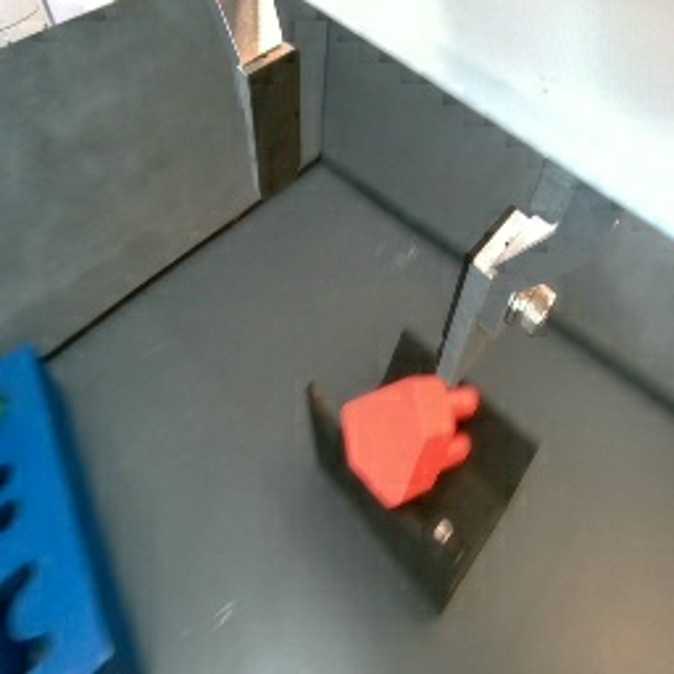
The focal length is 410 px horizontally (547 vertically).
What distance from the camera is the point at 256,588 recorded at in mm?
282

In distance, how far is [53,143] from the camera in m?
0.405

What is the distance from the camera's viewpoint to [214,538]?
0.993ft

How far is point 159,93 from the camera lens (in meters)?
0.451

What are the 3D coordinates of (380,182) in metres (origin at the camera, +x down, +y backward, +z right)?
(-0.140, -0.488, 0.061)

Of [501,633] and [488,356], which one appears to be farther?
[488,356]

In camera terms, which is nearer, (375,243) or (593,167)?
(593,167)

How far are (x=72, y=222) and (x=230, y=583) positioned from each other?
31.4cm

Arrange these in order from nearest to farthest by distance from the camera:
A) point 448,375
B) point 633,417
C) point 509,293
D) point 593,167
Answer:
point 593,167
point 509,293
point 448,375
point 633,417

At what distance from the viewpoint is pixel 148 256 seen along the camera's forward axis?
0.444 m

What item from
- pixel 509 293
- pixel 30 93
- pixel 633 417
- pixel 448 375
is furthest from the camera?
pixel 30 93

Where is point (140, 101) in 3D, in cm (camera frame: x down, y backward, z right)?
(-19.4, -44.2, -20.4)

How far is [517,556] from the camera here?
279 mm

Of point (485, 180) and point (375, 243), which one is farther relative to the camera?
point (375, 243)

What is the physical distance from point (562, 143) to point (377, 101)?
1.534ft

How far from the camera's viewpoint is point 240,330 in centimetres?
40.6

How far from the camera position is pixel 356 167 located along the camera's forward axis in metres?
0.510

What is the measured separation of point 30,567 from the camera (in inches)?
10.01

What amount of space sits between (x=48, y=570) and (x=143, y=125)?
1.124ft

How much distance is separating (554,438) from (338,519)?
0.176 meters

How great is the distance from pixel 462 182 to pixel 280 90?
32.7cm

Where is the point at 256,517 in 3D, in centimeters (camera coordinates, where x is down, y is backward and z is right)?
(10.0, -30.8, -5.4)

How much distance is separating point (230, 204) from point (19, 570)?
335 millimetres
